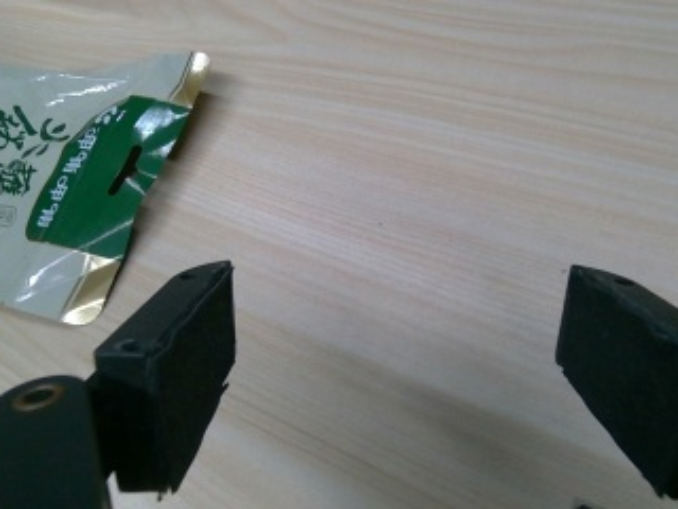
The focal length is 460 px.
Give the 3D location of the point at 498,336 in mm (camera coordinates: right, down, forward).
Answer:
(51, 26, 145)

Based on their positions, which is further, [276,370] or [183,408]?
[276,370]

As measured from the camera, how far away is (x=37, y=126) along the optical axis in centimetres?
21.8

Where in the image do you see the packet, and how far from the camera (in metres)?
[30,168], 0.207 metres

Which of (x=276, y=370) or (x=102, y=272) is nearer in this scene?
(x=276, y=370)

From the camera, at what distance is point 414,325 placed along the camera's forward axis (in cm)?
15.2

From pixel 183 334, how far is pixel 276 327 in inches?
3.57

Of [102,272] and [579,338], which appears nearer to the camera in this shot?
[579,338]

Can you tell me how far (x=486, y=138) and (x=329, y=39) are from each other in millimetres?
96

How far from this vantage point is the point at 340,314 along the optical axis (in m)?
0.159

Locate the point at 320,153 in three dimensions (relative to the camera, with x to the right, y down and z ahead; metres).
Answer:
(-0.007, -0.042, 0.192)

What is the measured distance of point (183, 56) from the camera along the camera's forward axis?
0.701 feet

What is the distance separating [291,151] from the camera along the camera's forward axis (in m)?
0.196

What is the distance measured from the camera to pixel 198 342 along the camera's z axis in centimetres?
7.7

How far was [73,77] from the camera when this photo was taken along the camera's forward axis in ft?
0.752

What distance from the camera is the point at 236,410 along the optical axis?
0.496 ft

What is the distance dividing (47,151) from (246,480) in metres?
0.168
